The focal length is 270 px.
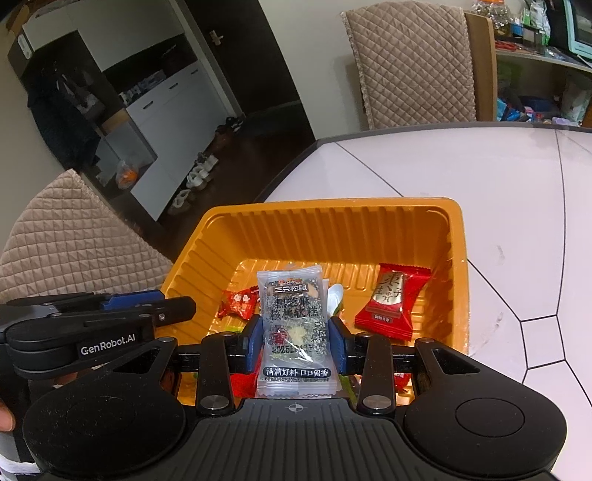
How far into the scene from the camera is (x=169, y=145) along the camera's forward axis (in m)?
1.974

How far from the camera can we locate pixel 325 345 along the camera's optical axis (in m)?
0.130

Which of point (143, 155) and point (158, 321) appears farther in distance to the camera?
point (143, 155)

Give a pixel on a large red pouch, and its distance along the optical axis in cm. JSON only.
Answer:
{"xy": [392, 302], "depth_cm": 21.0}

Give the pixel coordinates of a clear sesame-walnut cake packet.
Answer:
(294, 326)

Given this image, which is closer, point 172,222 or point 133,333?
point 133,333

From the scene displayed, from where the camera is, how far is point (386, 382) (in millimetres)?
65

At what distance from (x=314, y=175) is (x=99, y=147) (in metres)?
2.018

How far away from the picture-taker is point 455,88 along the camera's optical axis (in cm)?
73.7

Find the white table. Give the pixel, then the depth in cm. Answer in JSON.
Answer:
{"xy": [518, 178], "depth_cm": 27.1}

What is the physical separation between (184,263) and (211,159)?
2.245 meters

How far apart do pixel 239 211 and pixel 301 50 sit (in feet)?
3.552

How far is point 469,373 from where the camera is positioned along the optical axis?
0.215 ft

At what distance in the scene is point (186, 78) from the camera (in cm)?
206.8

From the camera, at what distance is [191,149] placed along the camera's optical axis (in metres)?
2.227

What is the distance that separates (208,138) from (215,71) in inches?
31.52

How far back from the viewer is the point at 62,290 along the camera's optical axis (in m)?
0.538

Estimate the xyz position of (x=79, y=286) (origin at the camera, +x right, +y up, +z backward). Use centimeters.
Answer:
(-58.8, -8.3, -58.5)

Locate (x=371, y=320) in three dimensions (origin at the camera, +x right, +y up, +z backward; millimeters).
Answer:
(64, -54, -221)

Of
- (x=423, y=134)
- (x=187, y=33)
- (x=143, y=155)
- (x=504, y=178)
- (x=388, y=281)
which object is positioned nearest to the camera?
(x=388, y=281)
